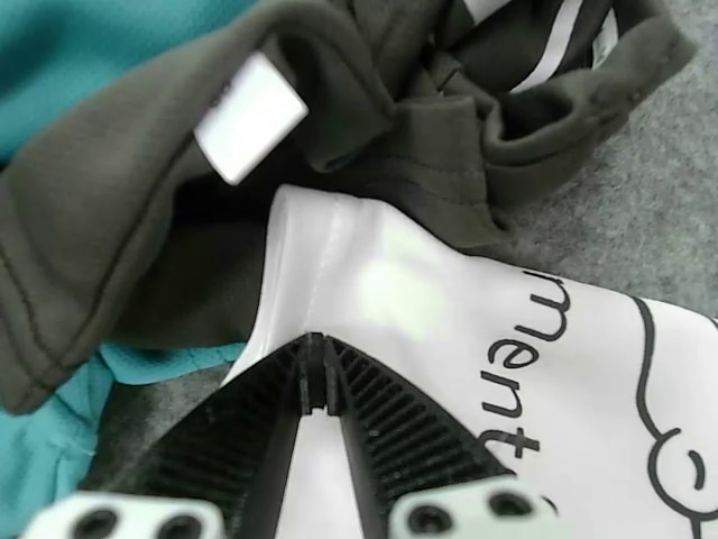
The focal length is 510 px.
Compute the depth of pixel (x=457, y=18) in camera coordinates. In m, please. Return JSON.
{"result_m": 0.106}

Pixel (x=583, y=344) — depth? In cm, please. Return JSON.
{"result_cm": 14.4}

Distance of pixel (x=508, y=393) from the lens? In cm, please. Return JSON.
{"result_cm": 14.3}

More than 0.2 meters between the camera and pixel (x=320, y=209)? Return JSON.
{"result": false}

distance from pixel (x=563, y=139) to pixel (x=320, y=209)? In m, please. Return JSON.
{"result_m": 0.058}

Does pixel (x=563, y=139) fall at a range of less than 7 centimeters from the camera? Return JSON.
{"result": false}

